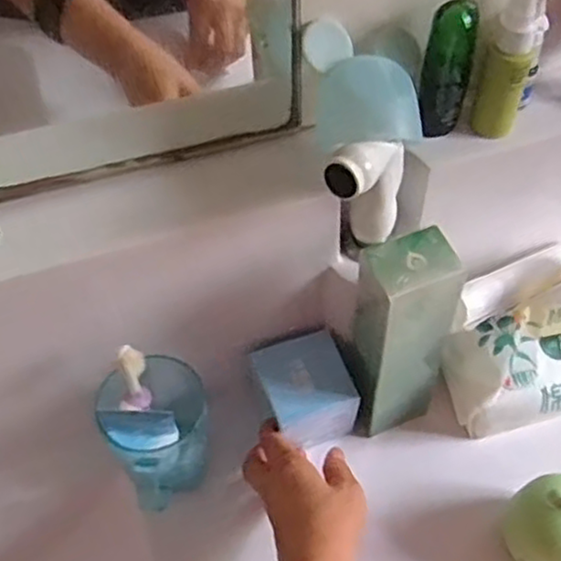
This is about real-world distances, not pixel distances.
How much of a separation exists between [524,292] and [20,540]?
17.36 inches

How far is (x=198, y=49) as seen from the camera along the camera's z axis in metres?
0.799

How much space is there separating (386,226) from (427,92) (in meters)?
0.089

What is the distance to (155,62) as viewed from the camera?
2.221 ft

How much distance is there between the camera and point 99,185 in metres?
0.456

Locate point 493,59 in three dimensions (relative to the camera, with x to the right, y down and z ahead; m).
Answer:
(0.131, -0.135, 0.436)

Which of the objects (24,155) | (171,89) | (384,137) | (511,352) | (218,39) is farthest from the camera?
(218,39)

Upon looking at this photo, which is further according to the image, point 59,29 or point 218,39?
point 218,39

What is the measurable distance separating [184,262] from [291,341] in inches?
4.52

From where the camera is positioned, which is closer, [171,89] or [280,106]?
[280,106]

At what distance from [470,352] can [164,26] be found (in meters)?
0.487

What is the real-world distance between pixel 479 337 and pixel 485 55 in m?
0.201

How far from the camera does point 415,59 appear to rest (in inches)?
17.59

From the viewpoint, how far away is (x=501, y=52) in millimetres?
430

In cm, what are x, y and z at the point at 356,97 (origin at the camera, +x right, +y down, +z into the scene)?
(4.4, -10.4, 41.4)

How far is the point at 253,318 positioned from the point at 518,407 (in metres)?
0.211

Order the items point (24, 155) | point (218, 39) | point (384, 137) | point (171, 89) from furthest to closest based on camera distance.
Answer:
point (218, 39) > point (171, 89) > point (24, 155) > point (384, 137)

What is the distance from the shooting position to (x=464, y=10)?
1.391ft

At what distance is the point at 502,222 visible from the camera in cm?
57.5

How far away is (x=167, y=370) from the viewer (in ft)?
1.685

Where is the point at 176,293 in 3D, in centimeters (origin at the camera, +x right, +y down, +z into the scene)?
(-7.0, 0.9, 50.6)

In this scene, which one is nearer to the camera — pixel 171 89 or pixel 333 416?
pixel 333 416

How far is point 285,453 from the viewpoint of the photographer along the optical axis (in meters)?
0.484
